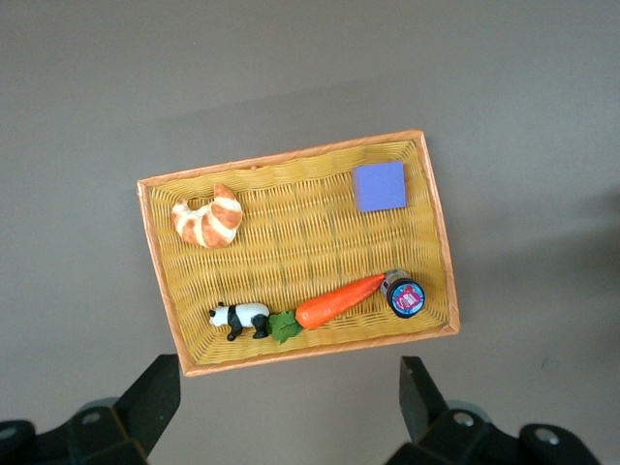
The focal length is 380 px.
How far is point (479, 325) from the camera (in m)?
0.57
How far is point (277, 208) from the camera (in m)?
0.56
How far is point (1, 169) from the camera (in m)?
0.57
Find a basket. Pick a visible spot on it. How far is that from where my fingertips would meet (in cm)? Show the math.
Where the fingertips would meet: at (289, 378), depth ≈ 16.4 cm
Basket: at (304, 242), depth ≈ 56.5 cm
Forward = object depth - fingertip depth = 56.5 - 16.4 = 40.1 cm
Right of the fingertips ≈ -0.2 cm
Down from the fingertips ≈ -5.3 cm
Straight-line distance = √(forward² + right² + down²) = √(40.1² + (-0.2)² + (-5.3)²) = 40.4 cm
